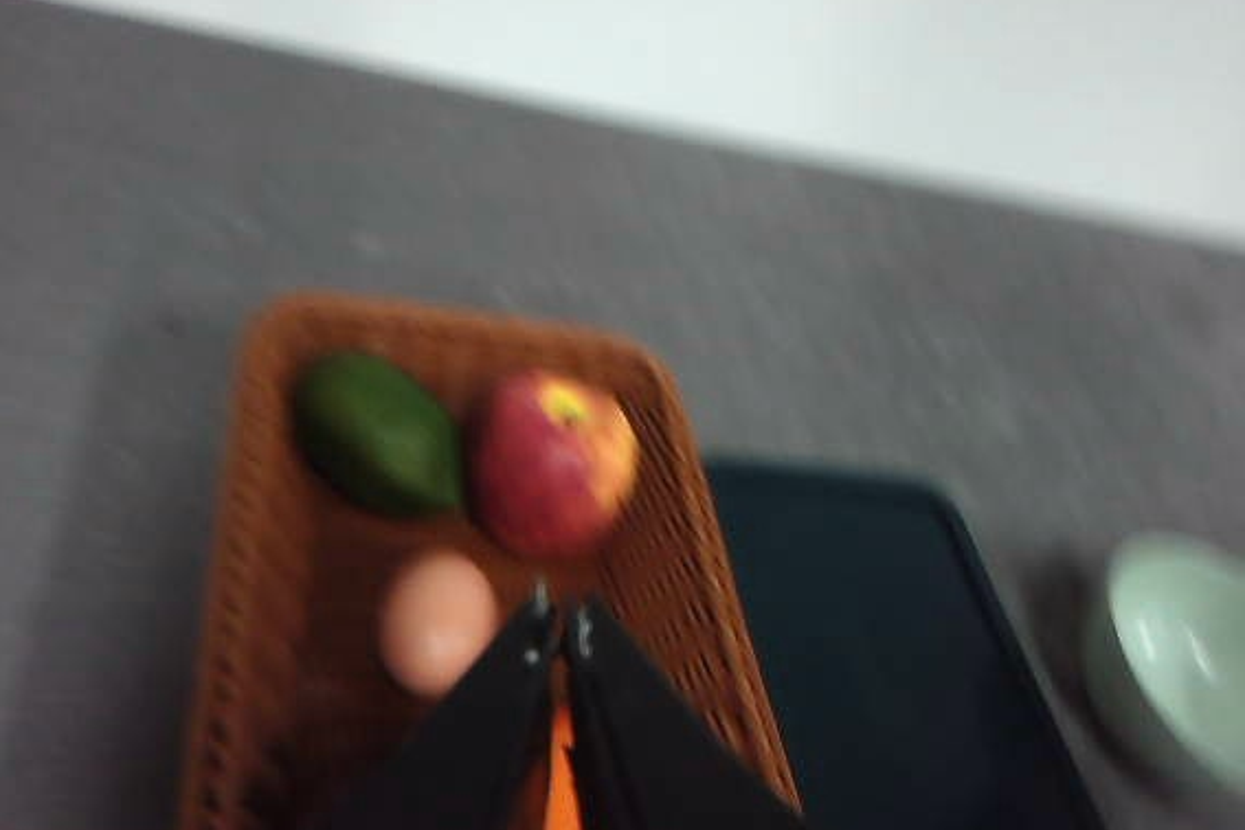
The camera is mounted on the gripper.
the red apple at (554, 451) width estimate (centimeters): 6.9
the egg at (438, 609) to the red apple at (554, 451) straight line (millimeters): 77
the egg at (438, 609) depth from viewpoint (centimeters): 37.1
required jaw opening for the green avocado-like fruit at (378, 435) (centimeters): 6.7
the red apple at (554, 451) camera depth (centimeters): 40.2
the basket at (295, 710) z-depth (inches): 14.4
